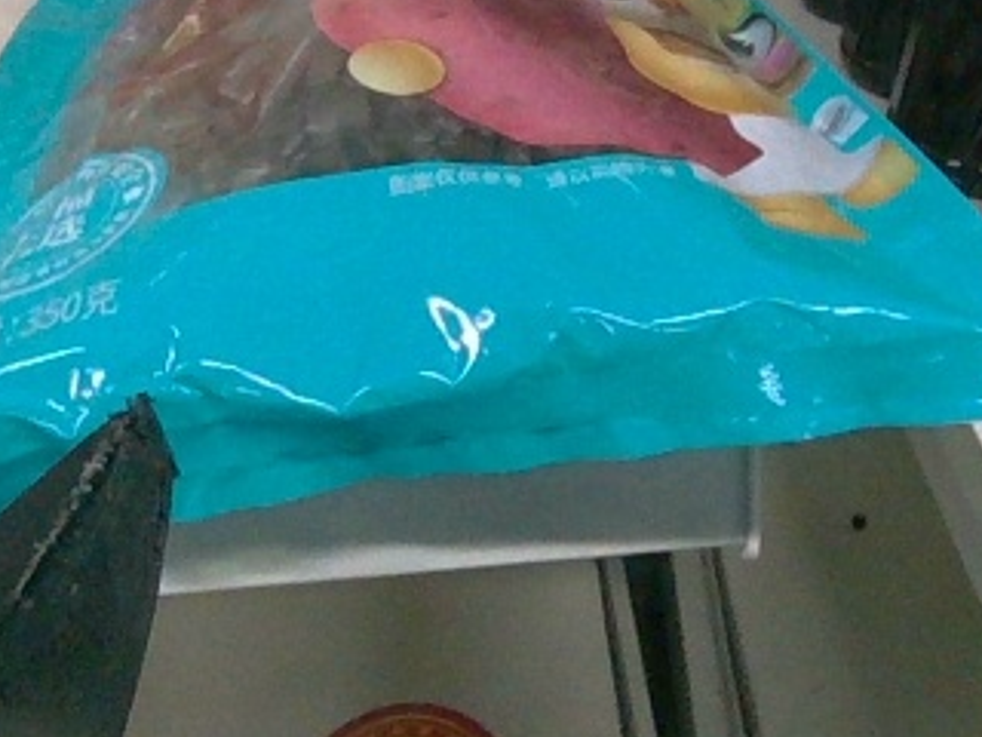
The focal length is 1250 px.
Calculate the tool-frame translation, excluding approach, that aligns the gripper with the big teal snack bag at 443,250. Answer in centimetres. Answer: It's 2.8 centimetres left and 4.2 centimetres down in the gripper's frame.
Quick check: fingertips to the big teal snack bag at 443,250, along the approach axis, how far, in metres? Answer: That'd be 0.095 metres.
